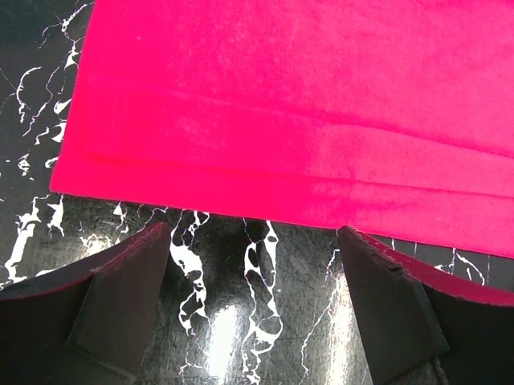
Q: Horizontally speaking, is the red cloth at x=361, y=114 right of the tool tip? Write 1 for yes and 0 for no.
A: 1
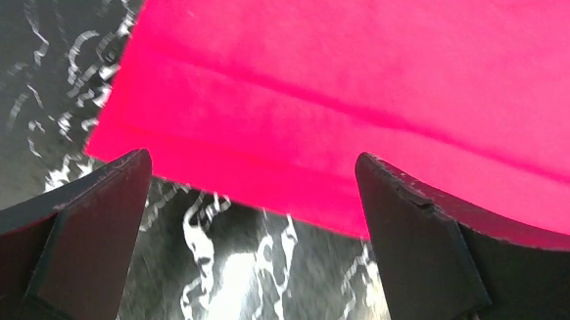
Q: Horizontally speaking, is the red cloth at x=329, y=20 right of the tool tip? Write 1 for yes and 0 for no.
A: 1
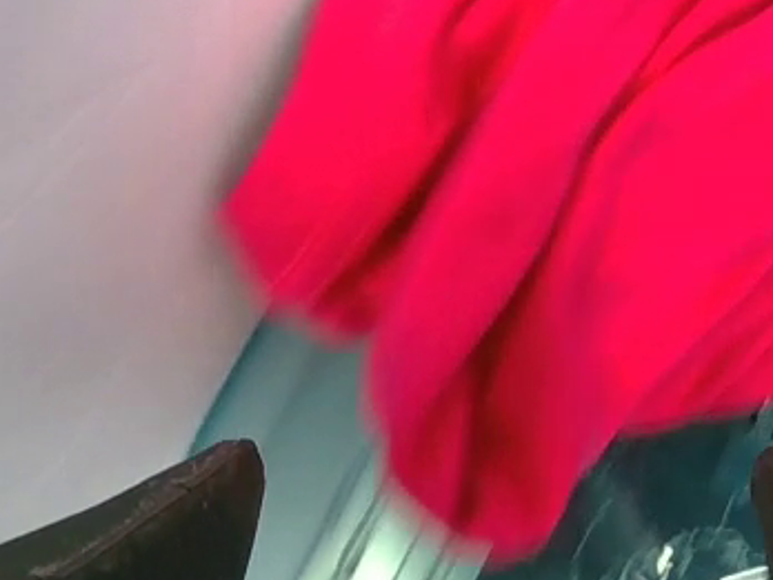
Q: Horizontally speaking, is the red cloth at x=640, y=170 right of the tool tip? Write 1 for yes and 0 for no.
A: 1
